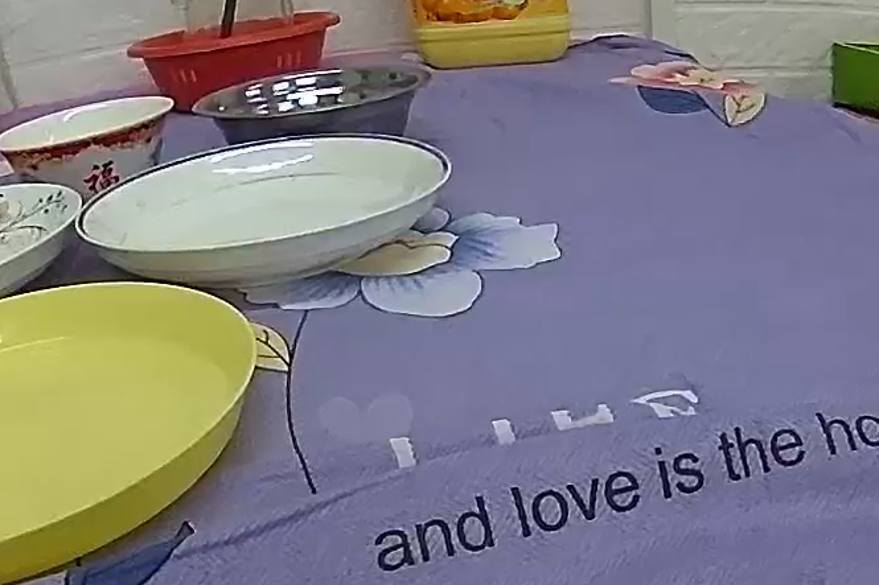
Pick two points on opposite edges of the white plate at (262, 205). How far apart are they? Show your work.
Physical span ≈ 16.5 cm
Opposite edges: (83, 238), (442, 187)
Span in the image = √((442 − 83)² + (238 − 187)²) = 363 px
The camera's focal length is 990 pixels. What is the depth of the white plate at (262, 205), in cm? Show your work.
Depth = focal length × physical span / span in the image = 990 × 16.5 / 363 = 45.0 cm
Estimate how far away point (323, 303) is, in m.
0.390
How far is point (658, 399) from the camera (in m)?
0.295
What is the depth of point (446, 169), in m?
0.434
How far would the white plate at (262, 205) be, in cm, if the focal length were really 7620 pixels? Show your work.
Depth = focal length × physical span / span in the image = 7620 × 16.5 / 363 = 346.4 cm
